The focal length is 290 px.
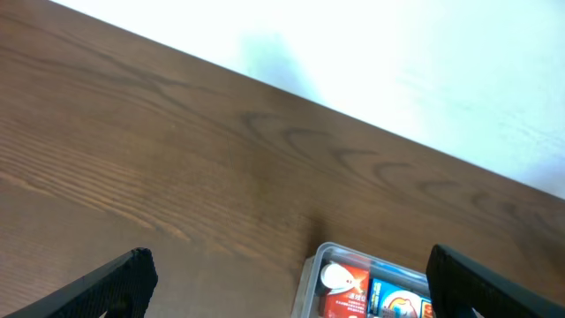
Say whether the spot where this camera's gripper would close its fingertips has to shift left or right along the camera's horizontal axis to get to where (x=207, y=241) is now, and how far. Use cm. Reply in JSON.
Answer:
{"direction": "left", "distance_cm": 12.5}

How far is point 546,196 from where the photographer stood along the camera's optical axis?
68.6 centimetres

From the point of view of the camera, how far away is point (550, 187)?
2.177 ft

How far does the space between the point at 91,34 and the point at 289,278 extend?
1.993 feet

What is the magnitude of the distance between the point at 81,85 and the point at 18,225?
258mm

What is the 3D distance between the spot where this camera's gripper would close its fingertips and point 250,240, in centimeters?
40.7

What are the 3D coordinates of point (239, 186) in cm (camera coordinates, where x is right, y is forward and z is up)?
(-8.1, 51.8, -4.9)

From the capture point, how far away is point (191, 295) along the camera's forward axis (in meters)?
0.433

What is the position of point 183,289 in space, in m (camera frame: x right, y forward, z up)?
(-0.154, 0.434, -0.197)

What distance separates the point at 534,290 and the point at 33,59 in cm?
106.7

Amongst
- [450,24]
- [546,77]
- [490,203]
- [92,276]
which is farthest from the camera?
[490,203]

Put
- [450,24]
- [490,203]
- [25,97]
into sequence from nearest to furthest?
[450,24]
[25,97]
[490,203]

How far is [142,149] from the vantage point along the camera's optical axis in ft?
1.652

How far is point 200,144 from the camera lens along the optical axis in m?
0.533

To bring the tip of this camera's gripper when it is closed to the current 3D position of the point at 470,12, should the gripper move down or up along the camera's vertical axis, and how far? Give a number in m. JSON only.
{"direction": "up", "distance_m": 0.231}

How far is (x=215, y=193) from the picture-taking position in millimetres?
503

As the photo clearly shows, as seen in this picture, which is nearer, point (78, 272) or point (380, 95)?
point (78, 272)

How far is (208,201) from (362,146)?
13.26 inches

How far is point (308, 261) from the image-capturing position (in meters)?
0.473

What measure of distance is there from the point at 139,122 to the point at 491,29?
1.892 ft

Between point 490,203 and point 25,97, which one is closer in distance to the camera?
point 25,97

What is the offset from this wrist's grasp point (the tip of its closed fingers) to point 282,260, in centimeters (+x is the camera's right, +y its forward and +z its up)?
(-0.2, 39.0, -13.7)

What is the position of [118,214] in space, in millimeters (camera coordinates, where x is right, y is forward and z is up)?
(-264, 454, -87)

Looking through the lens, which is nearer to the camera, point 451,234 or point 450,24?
point 450,24

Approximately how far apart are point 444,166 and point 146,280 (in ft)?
2.267

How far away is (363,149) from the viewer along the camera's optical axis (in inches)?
24.13

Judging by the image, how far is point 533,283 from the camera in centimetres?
58.1
